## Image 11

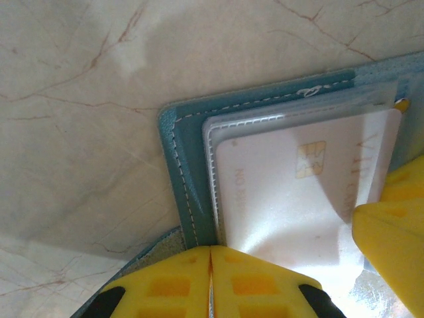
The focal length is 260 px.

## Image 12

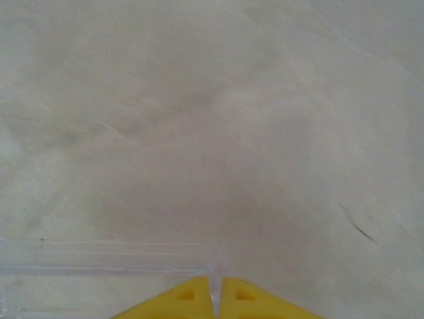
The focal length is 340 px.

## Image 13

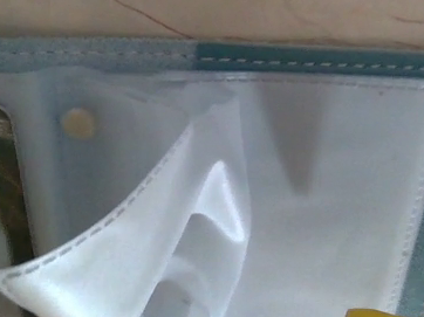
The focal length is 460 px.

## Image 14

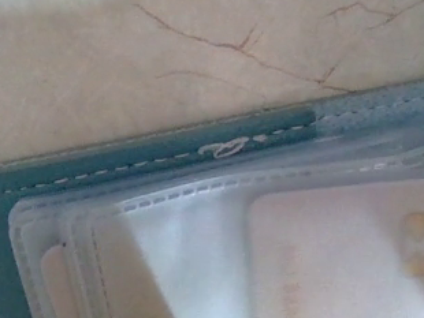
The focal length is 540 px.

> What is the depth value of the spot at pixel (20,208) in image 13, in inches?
3.8 inches
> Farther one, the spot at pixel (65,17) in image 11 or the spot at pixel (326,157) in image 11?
the spot at pixel (326,157) in image 11
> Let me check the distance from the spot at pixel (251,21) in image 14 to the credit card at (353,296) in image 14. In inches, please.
1.8 inches
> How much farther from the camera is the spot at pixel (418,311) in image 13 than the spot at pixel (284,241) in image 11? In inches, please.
1.0 inches
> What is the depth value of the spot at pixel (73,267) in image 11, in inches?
3.3 inches
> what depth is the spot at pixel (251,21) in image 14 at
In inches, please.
3.1 inches
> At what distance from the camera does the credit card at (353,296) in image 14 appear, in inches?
3.4 inches
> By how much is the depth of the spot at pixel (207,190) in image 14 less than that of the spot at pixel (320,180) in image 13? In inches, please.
0.8 inches
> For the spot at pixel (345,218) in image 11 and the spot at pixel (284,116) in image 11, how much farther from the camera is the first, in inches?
0.8 inches
